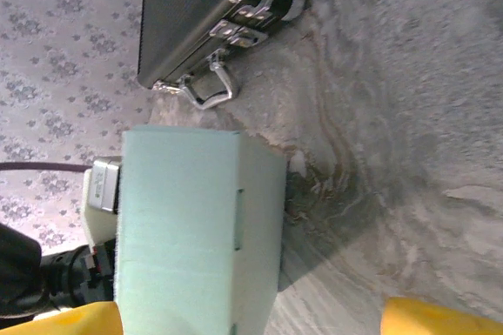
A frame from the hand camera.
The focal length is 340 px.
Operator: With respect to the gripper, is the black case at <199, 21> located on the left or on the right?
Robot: Left.
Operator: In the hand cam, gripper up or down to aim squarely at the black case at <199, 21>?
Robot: Up.
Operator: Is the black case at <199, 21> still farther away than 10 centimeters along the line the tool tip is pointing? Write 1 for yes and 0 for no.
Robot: 1
